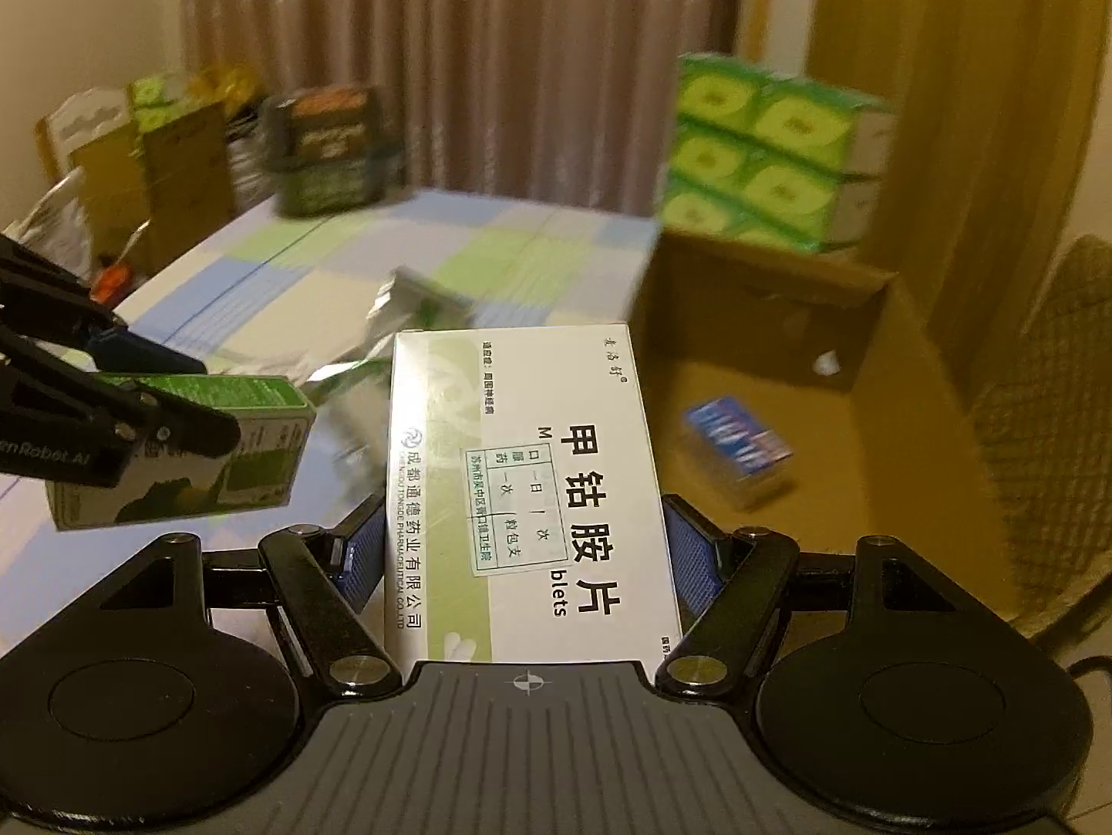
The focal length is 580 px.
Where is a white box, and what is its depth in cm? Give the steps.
Location: (527, 533)
Opposite edges: (388, 497), (660, 501)
Apparent size = sqrt((660 - 388)^2 + (501 - 497)^2) = 272 px
Real size: about 6.2 cm
Distance = focal length * real size / apparent size = 580 * 6.2 / 272 = 13.2 cm
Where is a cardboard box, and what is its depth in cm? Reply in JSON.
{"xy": [749, 324], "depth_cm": 48.1}
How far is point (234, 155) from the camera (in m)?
1.437
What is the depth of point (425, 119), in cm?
157.2
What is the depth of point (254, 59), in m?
1.584
